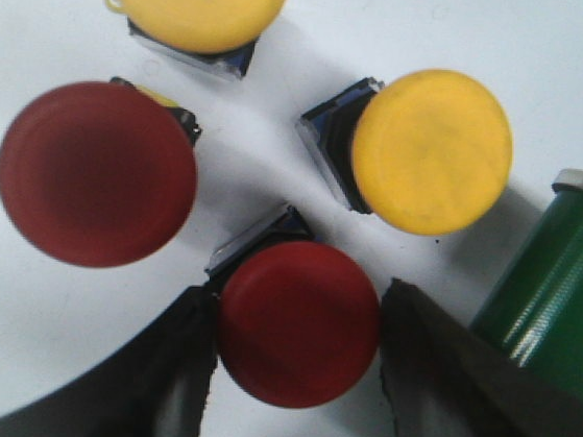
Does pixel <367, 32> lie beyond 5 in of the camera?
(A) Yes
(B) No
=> (A) Yes
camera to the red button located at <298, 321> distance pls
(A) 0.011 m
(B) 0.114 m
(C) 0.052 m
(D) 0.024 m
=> (B) 0.114 m
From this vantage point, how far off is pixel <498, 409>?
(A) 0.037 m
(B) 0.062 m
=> (B) 0.062 m
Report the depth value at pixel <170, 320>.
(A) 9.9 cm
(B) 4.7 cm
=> (A) 9.9 cm
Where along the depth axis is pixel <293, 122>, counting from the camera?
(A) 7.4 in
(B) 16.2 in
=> (A) 7.4 in
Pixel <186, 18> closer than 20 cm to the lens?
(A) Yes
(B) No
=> (A) Yes
